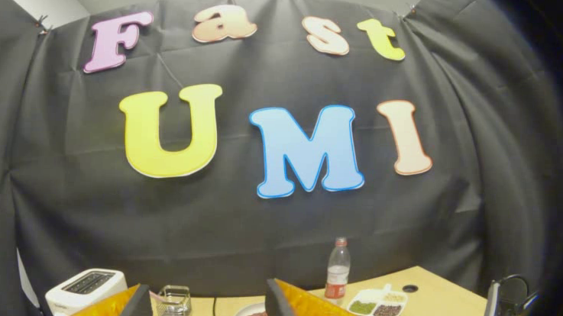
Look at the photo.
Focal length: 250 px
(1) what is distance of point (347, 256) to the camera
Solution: 61.5 centimeters.
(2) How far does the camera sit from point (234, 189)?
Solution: 71.3 centimeters.
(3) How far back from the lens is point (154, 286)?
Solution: 61.5 centimeters.
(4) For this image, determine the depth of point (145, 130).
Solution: 67.5 centimeters.
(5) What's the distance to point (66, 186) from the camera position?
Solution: 57.2 centimeters.
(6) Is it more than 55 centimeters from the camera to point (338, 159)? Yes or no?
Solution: Yes.
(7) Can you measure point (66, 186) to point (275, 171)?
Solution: 71.2 centimeters.
